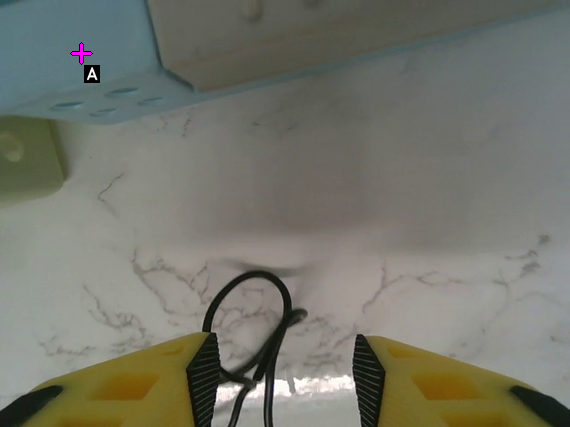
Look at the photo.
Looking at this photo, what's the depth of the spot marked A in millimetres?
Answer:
39 millimetres.
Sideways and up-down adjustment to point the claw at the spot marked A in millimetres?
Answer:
23 millimetres to the left, 72 millimetres up.
